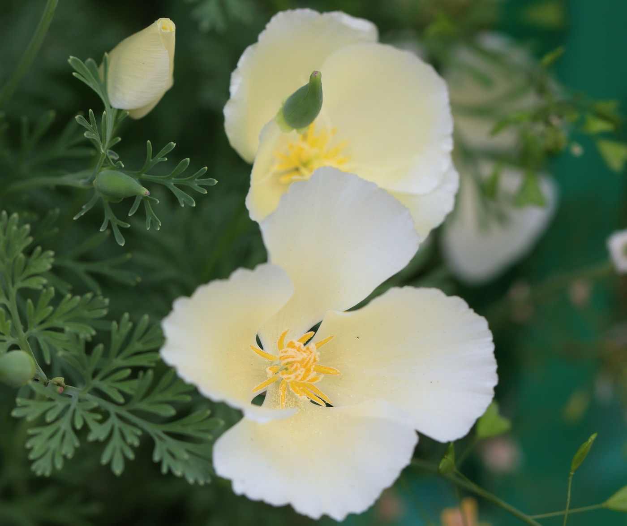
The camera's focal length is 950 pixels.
Depth of the white petal @ 318,458 from the viewer, in cm? A rough figure will do. Leave out the unit. -> 17
What's the range from the camera to the flower center @ 296,368, in cm? A rough figure will do. Leave out the unit. -> 18
depth of the unopened pale yellow bud @ 142,68
I need it in cm. A rough figure will do. Leave out the unit. -> 18
How far does the flower calyx cap @ 302,106 lie from the point of view of this shot, in cm? A rough figure will do. Leave out the unit. -> 18
